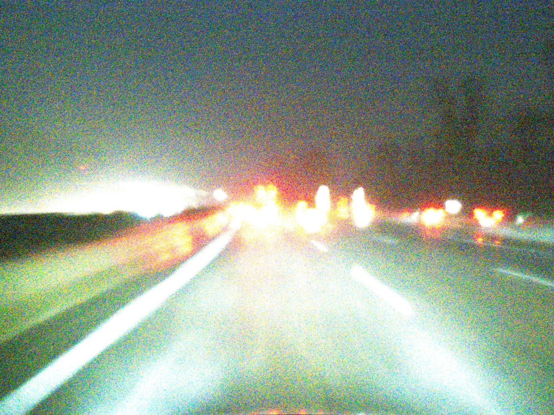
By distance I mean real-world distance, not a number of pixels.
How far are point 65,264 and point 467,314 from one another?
595cm

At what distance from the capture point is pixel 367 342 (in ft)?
20.3

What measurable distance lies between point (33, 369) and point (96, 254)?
16.7 feet

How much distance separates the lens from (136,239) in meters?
13.2

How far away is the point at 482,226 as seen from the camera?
45.0 m

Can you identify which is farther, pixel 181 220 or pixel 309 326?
pixel 181 220

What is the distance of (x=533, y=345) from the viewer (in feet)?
20.2

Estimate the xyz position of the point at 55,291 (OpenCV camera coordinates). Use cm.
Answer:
(-314, 114, 801)

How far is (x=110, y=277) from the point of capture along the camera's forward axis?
35.4 feet

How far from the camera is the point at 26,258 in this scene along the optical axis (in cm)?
749

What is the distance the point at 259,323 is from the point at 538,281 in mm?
7120

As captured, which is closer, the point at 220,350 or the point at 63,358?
the point at 63,358

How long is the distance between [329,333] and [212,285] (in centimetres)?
430

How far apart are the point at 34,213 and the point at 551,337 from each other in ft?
32.1

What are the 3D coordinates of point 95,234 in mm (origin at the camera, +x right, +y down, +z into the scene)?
(-3688, 517, 11459)

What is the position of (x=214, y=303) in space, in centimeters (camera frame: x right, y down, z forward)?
(-96, 140, 856)

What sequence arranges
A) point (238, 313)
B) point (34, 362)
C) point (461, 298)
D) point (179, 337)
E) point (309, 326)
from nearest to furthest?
point (34, 362) → point (179, 337) → point (309, 326) → point (238, 313) → point (461, 298)

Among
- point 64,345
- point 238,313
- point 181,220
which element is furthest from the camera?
point 181,220

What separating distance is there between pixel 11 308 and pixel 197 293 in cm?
347

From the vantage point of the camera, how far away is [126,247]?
12.2 metres

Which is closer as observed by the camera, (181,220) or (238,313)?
(238,313)

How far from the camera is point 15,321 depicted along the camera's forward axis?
21.7 feet

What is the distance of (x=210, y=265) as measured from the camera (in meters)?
14.1
